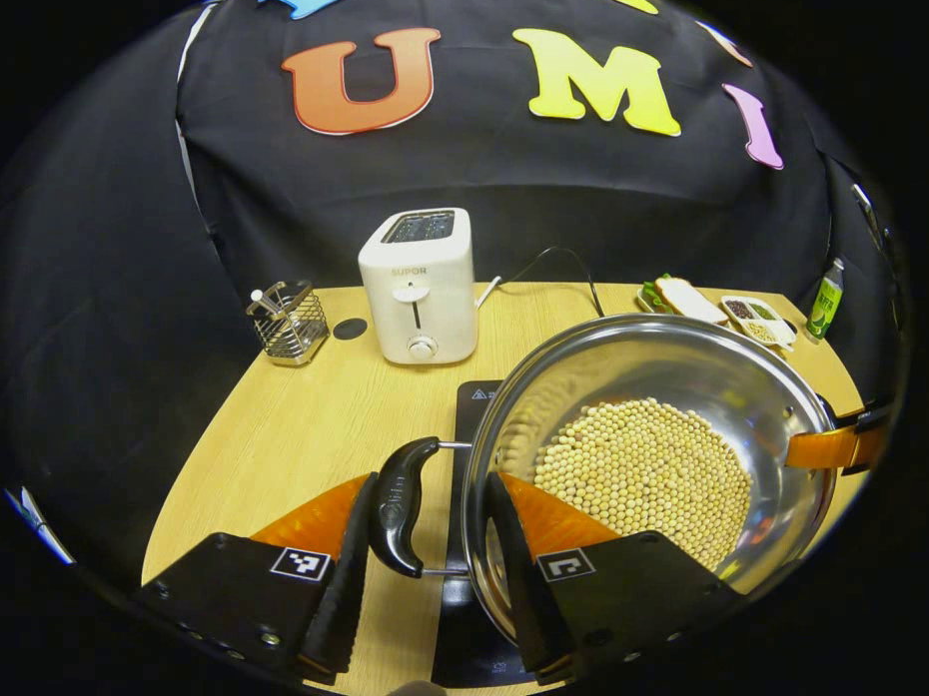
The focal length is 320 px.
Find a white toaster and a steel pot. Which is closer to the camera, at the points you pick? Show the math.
White toaster: at (419, 282), depth ≈ 30.9 cm
Steel pot: at (686, 366), depth ≈ 19.9 cm
Depths: 19.9 < 30.9
Closer to the camera: steel pot
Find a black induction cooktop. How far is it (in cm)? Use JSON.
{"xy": [475, 401], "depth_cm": 27.3}
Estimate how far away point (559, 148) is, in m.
0.457
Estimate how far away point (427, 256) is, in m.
0.299
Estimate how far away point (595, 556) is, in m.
0.061
